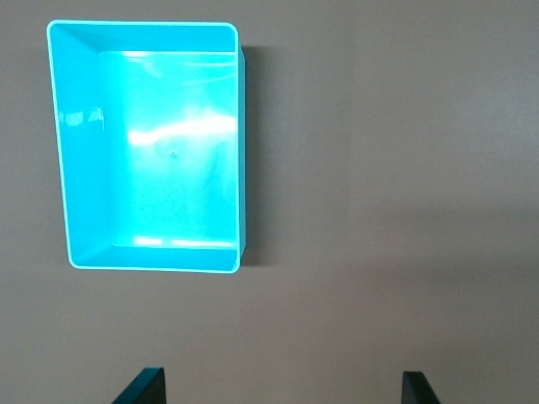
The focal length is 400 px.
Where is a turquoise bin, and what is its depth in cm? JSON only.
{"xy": [147, 95], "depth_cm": 60.6}
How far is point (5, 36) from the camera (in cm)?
59.2
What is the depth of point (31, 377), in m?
0.70
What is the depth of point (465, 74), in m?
0.59
